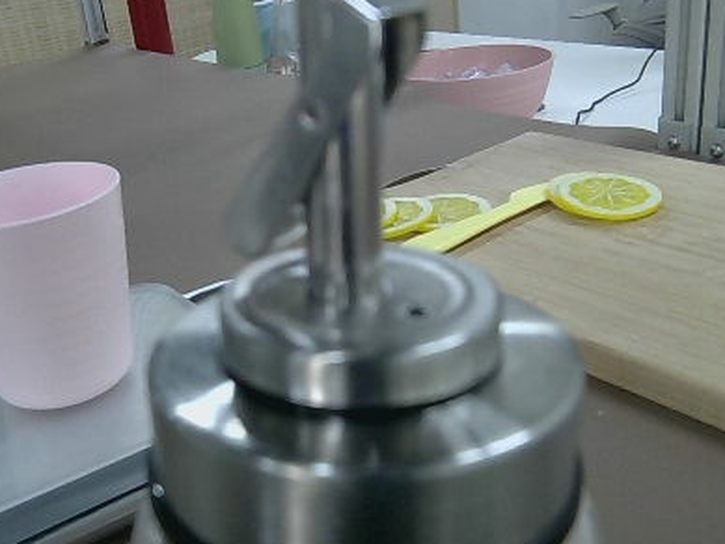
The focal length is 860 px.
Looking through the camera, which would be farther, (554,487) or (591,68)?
(591,68)

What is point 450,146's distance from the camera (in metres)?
0.731

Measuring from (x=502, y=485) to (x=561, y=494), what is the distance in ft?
0.084

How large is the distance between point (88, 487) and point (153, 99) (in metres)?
0.817

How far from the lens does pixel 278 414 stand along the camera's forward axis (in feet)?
0.576

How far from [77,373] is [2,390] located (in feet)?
0.107

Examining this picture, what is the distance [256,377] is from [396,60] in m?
0.070

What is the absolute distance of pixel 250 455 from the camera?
17.0cm

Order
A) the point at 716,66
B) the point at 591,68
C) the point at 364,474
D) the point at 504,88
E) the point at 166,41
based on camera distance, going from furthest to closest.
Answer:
the point at 166,41, the point at 591,68, the point at 504,88, the point at 716,66, the point at 364,474

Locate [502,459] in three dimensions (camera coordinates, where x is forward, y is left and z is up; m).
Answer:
(0.177, -0.028, -0.038)

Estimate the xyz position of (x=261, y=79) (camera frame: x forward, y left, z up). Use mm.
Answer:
(1076, 127, 243)

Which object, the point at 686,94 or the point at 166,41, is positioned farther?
the point at 166,41

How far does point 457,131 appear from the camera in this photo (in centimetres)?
76.8

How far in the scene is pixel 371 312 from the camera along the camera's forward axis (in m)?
0.184

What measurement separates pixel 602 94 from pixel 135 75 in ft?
2.141

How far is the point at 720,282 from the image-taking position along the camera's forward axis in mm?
432

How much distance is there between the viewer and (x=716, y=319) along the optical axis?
0.401 meters

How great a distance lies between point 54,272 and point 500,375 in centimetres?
17.7

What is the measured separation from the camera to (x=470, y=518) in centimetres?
17.5

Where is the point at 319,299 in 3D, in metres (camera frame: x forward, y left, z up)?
(0.185, 0.009, -0.006)

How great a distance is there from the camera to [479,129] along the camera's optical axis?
2.517ft

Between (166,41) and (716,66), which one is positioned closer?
(716,66)

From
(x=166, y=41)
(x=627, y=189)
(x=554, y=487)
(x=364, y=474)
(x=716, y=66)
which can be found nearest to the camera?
(x=364, y=474)
